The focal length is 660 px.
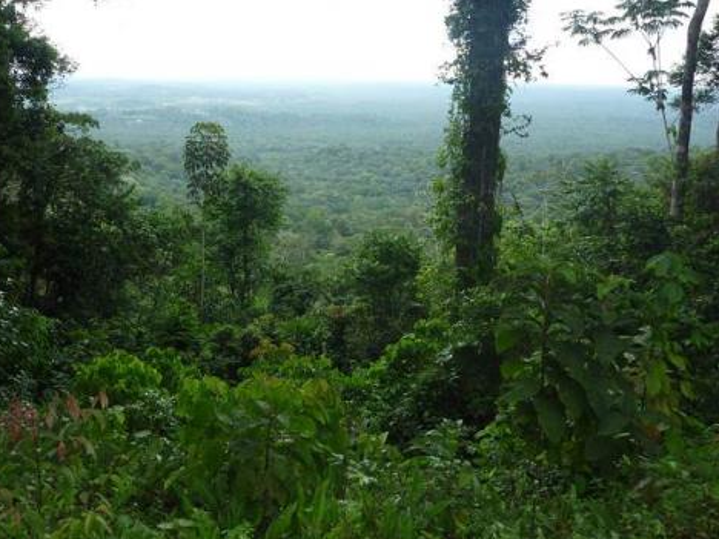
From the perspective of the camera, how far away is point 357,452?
3.99 meters

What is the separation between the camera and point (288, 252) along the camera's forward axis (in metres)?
37.5

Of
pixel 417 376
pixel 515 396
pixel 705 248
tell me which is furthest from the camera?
pixel 705 248

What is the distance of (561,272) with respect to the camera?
3.22 m

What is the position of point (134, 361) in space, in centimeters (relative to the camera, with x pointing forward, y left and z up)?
(738, 254, -104)

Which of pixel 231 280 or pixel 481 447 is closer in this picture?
pixel 481 447

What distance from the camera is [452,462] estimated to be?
3534 mm

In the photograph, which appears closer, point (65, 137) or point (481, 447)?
point (481, 447)

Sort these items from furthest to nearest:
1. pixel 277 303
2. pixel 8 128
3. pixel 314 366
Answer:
pixel 277 303
pixel 8 128
pixel 314 366

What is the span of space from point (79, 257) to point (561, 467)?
1313 cm

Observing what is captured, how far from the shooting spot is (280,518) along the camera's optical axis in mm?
3006

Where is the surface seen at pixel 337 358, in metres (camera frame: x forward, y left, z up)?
(12.73, 0.44, -1.69)

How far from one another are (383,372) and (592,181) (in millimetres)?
5959

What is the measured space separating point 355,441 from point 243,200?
17.9 meters

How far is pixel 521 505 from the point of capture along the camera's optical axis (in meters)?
3.30

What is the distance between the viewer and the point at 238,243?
22.0 m

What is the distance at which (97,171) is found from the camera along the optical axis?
14.9 metres

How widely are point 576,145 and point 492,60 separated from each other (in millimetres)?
72735

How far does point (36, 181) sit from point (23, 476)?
1208cm

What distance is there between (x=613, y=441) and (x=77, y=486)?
101 inches

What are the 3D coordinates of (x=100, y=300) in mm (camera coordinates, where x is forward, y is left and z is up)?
(15151, 6035, -717)

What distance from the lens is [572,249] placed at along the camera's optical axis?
401 inches

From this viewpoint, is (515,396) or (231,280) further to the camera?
(231,280)
